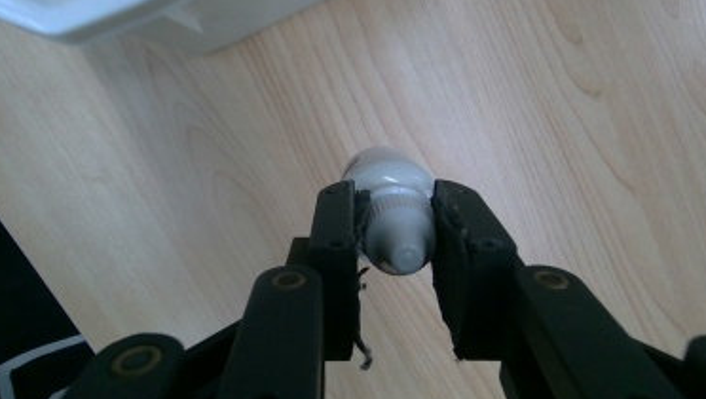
Operator: How far away from the viewer does the small white bottle located at (393,209) sit? Measure in centimeters.
Robot: Around 9.9 cm
Operator: Which is nearer in depth, the point at (74,61) or the point at (336,246)?
Robot: The point at (336,246)
Operator: Estimate how far from the lens the point at (67,211) is. Measure in centimeters.
Robot: Around 24.3 cm
Operator: depth from camera for the point at (443,263)
Measure in centimeters.
Robot: Around 9.4 cm
Operator: Estimate depth: the point at (63,88). Measure in centimeters.
Robot: Around 22.8 cm
Operator: Estimate the real-world distance between the point at (74,61) and the small white bottle located at (393,209). Measure in centimeters.
Robot: Around 22.0 cm
Operator: camera to the point at (230,120) distance pls
Measure in centimeters.
Robot: Around 23.6 cm
Operator: Find the distance between the point at (245,33) and the camera. Measure in centimeters.
Robot: Around 21.6 cm
